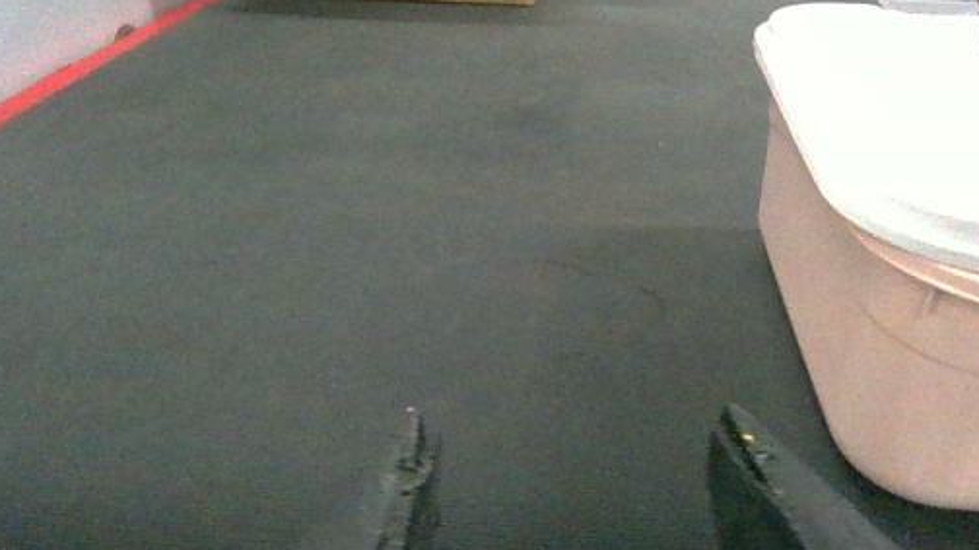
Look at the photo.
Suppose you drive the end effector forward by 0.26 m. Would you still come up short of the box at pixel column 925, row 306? nope
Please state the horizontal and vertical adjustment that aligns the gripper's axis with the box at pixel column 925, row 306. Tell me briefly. It's 0.157 m right and 0.097 m down.
